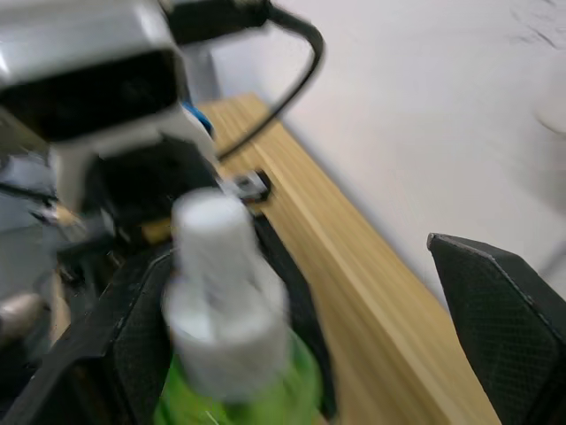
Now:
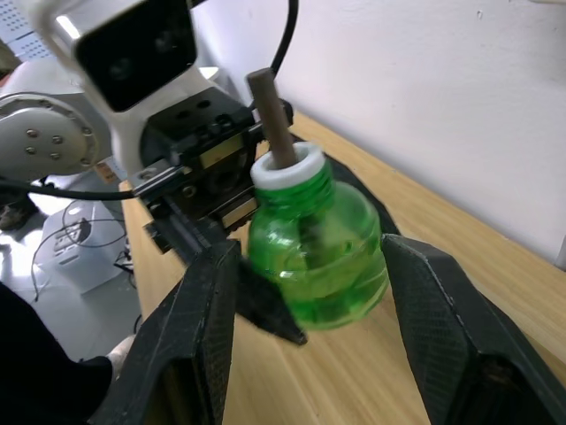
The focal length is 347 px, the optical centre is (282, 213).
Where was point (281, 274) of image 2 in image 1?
moved
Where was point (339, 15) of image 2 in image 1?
[338, 37]
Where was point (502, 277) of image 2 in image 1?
[429, 342]
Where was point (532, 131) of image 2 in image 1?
[490, 216]
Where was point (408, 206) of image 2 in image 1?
[358, 248]
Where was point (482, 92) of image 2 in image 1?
[455, 164]
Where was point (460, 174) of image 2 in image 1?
[412, 228]
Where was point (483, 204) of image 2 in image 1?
[426, 261]
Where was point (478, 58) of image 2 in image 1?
[460, 133]
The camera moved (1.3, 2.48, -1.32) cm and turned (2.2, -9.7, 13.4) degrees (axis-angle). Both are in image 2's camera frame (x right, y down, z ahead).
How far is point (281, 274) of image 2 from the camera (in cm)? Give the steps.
Match in image 1: it moved, so can't triangulate
Estimated depth: about 10.6 cm
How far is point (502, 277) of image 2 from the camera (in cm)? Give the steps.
Match in image 1: (429, 342)
Lens distortion: small
Corrected for the turn = (429, 342) rotated by (-2.2, 9.7, -13.4) degrees = (539, 322)
Parallax in y = 322 - 277 = 45 px
Pixels from centre = 322 - 213 = 109 px
Depth = (focal length * move down - pixels from centre * move ahead) / parallax = (347 * 2.48 - 109 * (-1.32)) / 45 = (860.56 - (-143.88)) / 45 = 1004.44 / 45 = 22.3 cm
